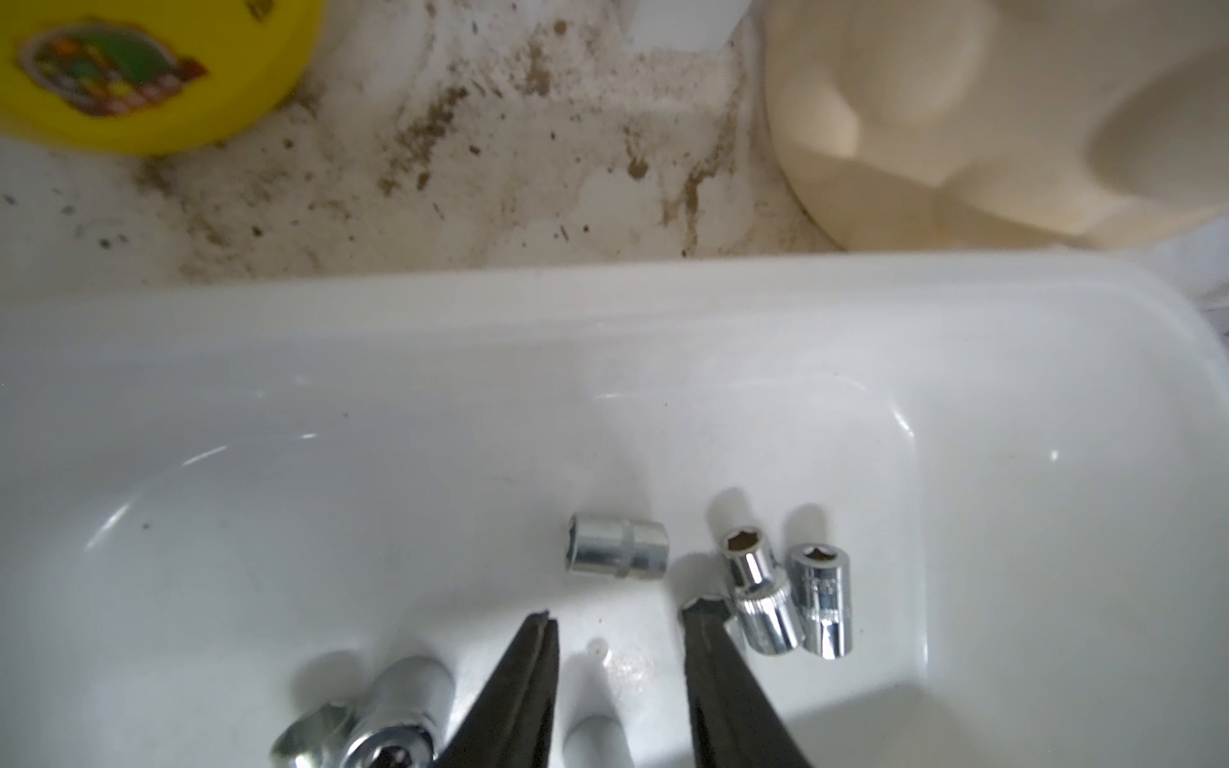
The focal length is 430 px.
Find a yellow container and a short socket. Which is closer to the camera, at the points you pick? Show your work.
Yellow container: pixel (132, 72), depth ≈ 5.8 cm
Short socket: pixel (616, 545), depth ≈ 11.6 cm
Compare the depths: 5.8 < 11.6
Closer: yellow container
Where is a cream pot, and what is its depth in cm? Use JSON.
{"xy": [932, 132], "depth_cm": 7.4}
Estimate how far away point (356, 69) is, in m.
0.089
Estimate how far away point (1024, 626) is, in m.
0.119
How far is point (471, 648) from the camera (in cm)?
11.0
